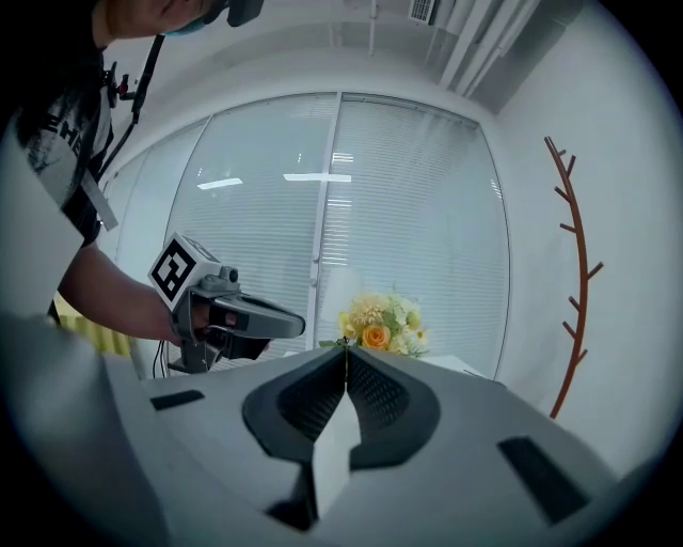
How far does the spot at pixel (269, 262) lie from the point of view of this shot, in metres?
Somewhere near 0.727 m.
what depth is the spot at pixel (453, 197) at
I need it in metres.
The spot at pixel (453, 197) sits about 0.757 m away.
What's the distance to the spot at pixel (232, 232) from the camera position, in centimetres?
74.8 cm or so.
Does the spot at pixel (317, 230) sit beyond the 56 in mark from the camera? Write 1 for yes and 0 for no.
0
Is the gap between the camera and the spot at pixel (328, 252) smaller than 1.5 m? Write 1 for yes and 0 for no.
1
